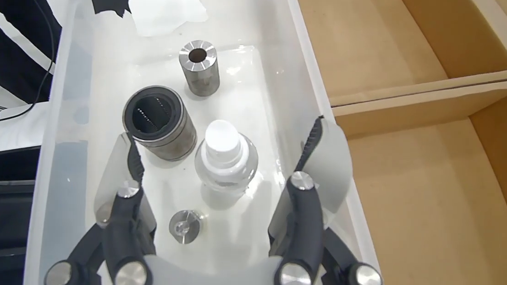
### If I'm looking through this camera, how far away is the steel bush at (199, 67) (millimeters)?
I'd estimate 212 millimeters.

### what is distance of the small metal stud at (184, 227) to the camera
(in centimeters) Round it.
Somewhere near 16 centimeters.

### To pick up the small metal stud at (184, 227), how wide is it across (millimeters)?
Looks like 24 millimeters.

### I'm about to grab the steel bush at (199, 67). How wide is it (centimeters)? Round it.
Just about 3 centimeters.

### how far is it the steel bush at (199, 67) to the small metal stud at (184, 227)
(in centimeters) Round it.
They're about 14 centimeters apart.

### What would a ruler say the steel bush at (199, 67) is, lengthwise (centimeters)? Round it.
close to 6 centimeters

